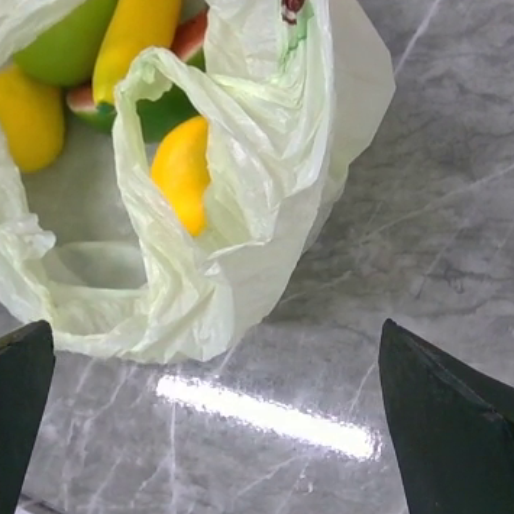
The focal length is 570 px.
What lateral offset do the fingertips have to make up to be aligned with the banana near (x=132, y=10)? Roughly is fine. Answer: Left by 5 cm.
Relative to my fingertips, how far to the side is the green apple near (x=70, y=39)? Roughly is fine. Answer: Left by 10 cm.
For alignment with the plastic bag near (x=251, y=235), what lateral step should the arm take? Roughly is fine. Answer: Right by 1 cm.
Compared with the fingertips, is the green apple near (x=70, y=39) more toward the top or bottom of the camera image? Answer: Top.
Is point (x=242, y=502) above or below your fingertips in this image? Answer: Below.
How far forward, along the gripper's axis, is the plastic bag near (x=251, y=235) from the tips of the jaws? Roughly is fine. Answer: About 6 cm.
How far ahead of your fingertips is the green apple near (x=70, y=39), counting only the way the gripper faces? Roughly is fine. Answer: About 25 cm.
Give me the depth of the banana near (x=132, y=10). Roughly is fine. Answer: About 32 cm.
